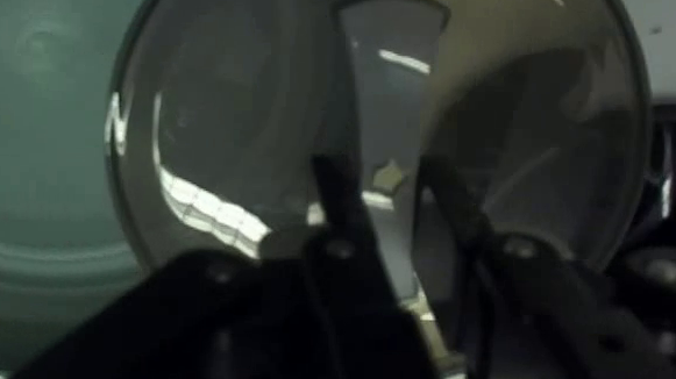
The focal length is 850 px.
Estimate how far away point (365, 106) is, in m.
0.165
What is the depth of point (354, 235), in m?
0.131
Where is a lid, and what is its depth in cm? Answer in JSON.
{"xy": [383, 27], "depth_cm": 16.5}
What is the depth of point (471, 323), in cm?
13.1
